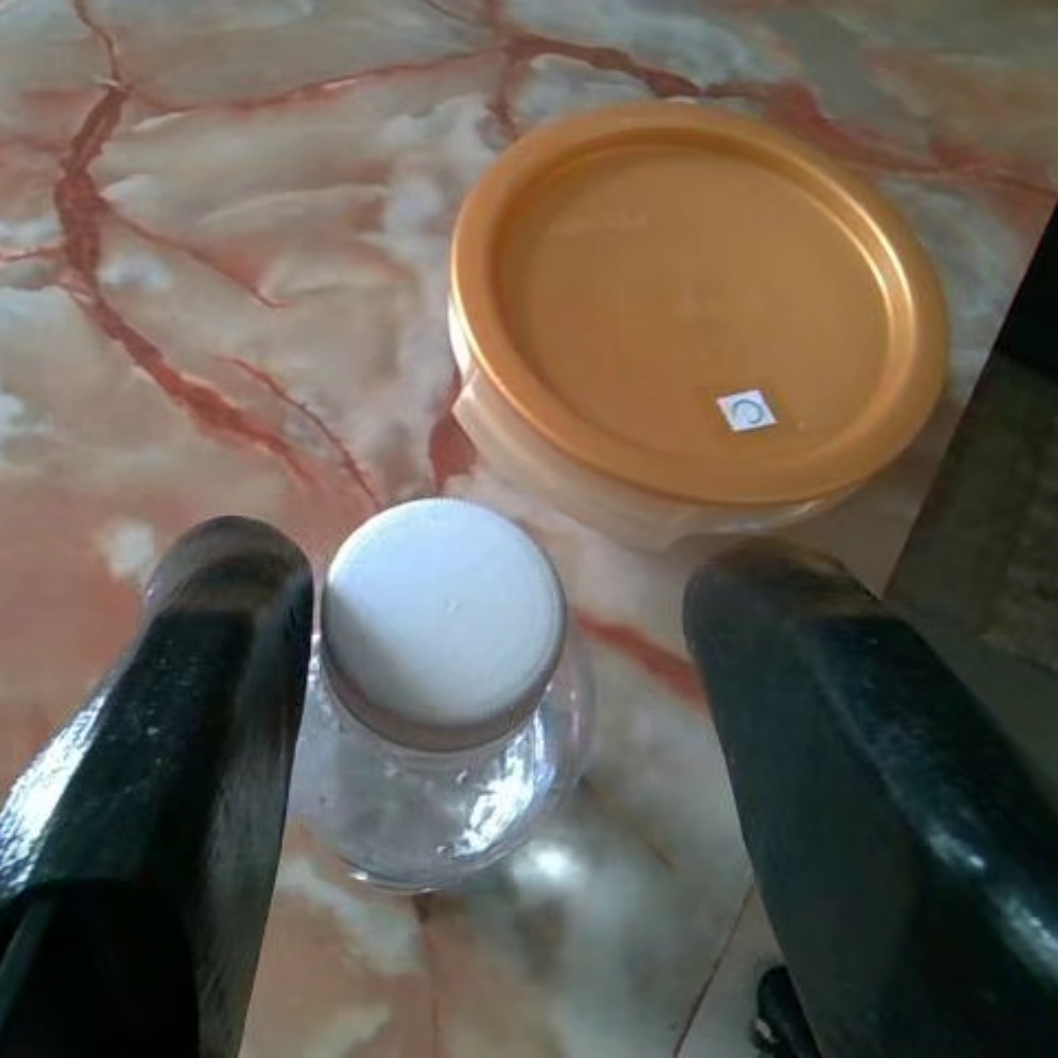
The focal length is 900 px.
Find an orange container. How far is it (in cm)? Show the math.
Pixel: (697, 309)
Edge pixels: (451, 341), (944, 303)
Size in pixels = √((944 - 451)² + (341 - 303)²) = 494 px
True size ≈ 13.0 cm
Distance from the camera = focal length · true size / size in pixels = 900 · 13.0 / 494 = 23.7 cm
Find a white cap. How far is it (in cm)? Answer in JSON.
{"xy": [444, 618], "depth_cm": 9.9}
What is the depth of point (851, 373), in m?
0.22
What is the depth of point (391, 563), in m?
0.10
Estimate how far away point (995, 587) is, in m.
1.06
